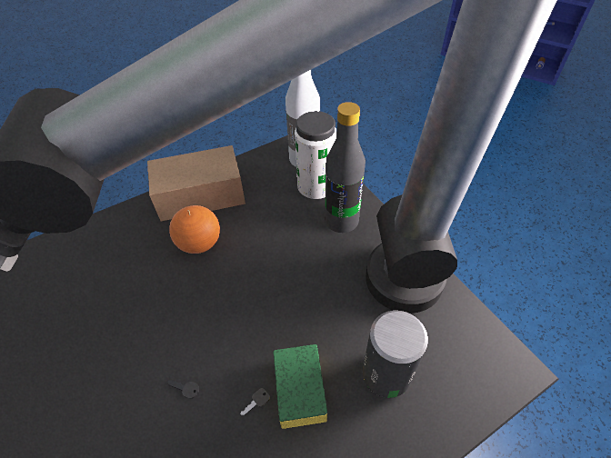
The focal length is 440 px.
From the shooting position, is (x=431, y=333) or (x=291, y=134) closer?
(x=431, y=333)

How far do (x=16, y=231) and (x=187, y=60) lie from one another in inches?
11.90

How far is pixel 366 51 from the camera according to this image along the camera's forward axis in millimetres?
2351

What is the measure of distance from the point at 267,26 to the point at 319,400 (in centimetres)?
42.1

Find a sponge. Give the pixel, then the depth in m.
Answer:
[299,386], 0.550 m

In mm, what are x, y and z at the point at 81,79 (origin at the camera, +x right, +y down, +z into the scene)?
(-1118, -747, 2227)

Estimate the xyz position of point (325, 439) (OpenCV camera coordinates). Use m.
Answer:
(0.026, 0.262, 0.545)

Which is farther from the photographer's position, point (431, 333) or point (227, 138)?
point (227, 138)

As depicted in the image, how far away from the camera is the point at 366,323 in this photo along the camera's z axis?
64.2 centimetres

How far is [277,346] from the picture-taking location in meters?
0.62

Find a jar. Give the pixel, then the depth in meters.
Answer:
(313, 152), 0.709 meters

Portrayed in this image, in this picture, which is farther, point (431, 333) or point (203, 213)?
point (203, 213)

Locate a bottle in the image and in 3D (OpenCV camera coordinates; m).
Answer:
(345, 173), at (0.058, -0.082, 0.643)

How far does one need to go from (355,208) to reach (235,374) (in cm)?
31.3

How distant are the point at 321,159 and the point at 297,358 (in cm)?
32.2

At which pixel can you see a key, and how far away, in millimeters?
(185, 388), 586 millimeters

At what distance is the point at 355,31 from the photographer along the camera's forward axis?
325mm

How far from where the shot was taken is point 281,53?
32.9 centimetres

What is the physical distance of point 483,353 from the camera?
1.996 feet

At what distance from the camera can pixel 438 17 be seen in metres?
2.58

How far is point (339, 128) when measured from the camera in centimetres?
60.6
